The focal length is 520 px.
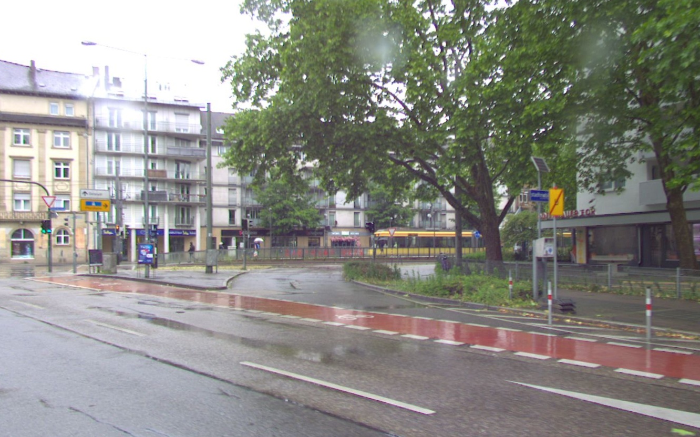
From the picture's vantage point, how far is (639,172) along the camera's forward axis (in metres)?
32.5

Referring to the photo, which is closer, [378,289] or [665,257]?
[378,289]

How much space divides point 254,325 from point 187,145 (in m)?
61.4

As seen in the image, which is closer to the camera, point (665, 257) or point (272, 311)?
point (272, 311)

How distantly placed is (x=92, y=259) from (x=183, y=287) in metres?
47.4

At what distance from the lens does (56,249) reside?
59.6m

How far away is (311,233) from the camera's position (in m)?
75.1

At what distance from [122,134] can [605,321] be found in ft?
204

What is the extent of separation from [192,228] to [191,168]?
7.66 meters

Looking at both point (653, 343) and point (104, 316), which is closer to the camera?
point (653, 343)

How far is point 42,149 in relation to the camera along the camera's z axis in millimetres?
59791

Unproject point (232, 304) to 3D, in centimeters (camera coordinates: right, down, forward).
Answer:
(-327, 234, 1447)

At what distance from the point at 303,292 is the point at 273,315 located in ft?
25.1

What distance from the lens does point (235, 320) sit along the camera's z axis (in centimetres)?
1099

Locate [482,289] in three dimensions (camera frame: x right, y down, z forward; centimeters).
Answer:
(369, 192, 1449)

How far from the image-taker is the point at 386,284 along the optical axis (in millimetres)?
23158

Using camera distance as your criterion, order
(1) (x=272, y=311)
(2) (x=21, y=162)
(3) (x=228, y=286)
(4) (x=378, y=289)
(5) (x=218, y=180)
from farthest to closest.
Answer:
1. (5) (x=218, y=180)
2. (2) (x=21, y=162)
3. (3) (x=228, y=286)
4. (4) (x=378, y=289)
5. (1) (x=272, y=311)

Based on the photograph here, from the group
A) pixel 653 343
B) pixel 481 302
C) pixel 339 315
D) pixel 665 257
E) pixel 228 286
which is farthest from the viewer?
pixel 665 257

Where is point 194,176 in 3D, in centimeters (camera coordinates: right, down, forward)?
(-2027, -527, 6898)

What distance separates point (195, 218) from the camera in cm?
6868

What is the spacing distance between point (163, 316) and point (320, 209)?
64.0 metres

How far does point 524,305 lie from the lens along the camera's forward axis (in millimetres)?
12883

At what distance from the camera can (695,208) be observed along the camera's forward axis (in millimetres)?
29100
